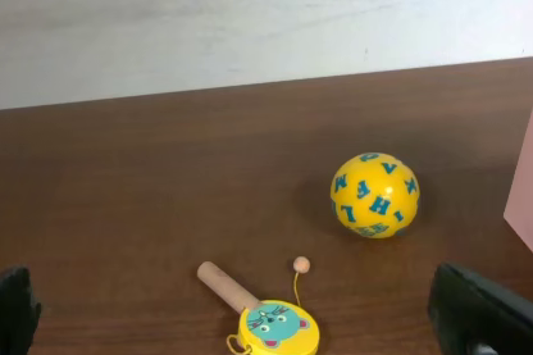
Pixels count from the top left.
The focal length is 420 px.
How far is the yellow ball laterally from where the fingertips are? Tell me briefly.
Looks like 10.2 cm to the right.
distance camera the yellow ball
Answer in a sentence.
I'd estimate 31.4 cm.
